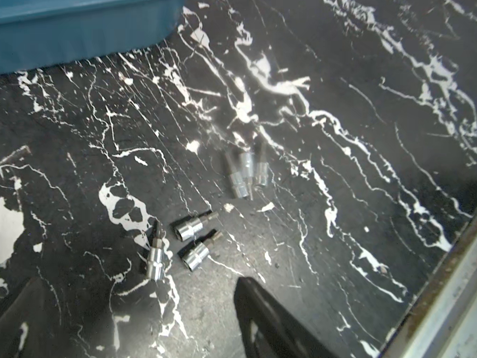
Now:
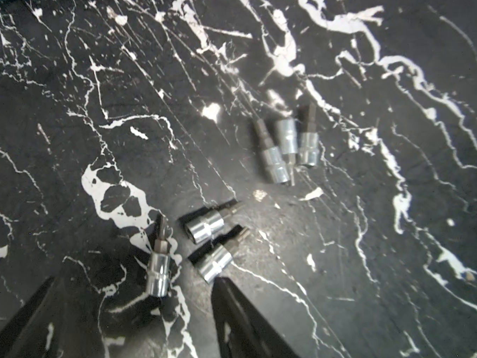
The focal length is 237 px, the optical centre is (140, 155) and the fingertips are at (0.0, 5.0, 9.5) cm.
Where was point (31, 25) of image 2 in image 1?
[65, 83]
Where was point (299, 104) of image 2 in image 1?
[255, 142]
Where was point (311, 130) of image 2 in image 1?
[263, 160]
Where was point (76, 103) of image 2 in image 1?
[95, 138]
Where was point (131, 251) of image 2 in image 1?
[135, 248]
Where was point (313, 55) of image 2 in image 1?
[263, 108]
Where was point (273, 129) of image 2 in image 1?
[236, 159]
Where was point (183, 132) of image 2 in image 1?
[173, 161]
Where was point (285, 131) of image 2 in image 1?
[245, 161]
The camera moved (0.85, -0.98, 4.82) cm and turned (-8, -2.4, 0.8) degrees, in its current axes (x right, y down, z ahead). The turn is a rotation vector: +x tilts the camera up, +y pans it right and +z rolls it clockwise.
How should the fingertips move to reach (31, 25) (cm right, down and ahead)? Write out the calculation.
Same point in image 1: (65, 83)
Lens distortion: small
Without the rotation = (65, 83) rotated by (8, 2.4, -0.8) degrees = (71, 47)
Shift in x = 71 - 31 = 40 px
Pixels from centre = 71 - 140 = -69 px
Depth = (focal length * move right - pixels from centre * move ahead) / shift = (237 * 0.85 - (-69) * 4.82) / 40 = (201.45 - (-332.58)) / 40 = 534.03 / 40 = 13.4 cm
Right of the camera ≈ -6.1 cm
Down from the camera ≈ -7.0 cm
From the fingertips = (right, down, depth) - fingertips = (-6.1, -7.0, 13.4) - (0.0, 5.0, 9.5) = (-6.1, -12.0, 3.9) cm
Between the fingers? no
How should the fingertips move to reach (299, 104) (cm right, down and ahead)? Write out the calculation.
Same point in image 1: (255, 142)
Lens distortion: small
Without the rotation = (255, 142) rotated by (8, 2.4, -0.8) degrees = (269, 106)
Shift in x = 269 - 299 = -30 px
Pixels from centre = 269 - 140 = 129 px
Depth = (focal length * move right - pixels from centre * move ahead) / shift = (237 * 0.85 - 129 * 4.82) / (-30) = (201.45 - 621.78) / (-30) = -420.33 / (-30) = 14.0 cm
Right of the camera = (x - centre x) * depth / focal length = (299 - 140) * 14.0 / 237 = 9.4 cm
Down from the camera = (y - centre y) * depth / focal length = (104 - 155) * 14.0 / 237 = -3.0 cm
From the fingertips = (right, down, depth) - fingertips = (9.4, -3.0, 14.0) - (0.0, 5.0, 9.5) = (9.4, -8.0, 4.5) cm
Between the fingers? no
